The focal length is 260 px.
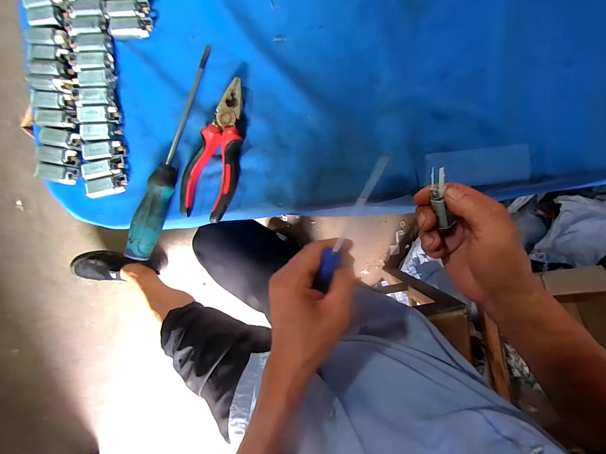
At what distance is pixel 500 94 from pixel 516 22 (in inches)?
3.19

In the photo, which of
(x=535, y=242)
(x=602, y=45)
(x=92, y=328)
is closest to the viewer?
(x=602, y=45)

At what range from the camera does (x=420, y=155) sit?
300 mm

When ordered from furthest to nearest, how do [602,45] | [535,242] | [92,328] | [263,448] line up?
1. [92,328]
2. [535,242]
3. [602,45]
4. [263,448]

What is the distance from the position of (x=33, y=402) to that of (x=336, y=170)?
1484 millimetres

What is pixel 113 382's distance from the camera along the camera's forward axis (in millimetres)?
1013

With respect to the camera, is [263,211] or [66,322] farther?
[66,322]

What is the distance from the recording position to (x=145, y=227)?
11.11 inches

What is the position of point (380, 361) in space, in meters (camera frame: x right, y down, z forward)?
(0.095, 0.165, 0.324)

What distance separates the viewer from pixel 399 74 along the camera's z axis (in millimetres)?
299

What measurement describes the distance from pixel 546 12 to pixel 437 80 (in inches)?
5.37

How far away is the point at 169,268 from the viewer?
0.956 metres

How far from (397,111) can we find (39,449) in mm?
1543

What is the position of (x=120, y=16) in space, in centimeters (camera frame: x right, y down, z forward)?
(-20.5, -23.7, 29.8)

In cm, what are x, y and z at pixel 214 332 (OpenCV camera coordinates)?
(-18.9, 22.6, 56.8)

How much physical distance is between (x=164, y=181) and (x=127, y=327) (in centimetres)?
98.5

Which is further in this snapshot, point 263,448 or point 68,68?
point 68,68

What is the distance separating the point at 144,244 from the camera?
286 mm

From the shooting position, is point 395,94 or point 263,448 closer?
point 263,448

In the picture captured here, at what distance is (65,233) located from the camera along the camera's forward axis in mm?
1008

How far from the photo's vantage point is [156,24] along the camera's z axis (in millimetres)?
307

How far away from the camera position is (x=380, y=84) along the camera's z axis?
300 millimetres

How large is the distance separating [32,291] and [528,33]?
1.480m
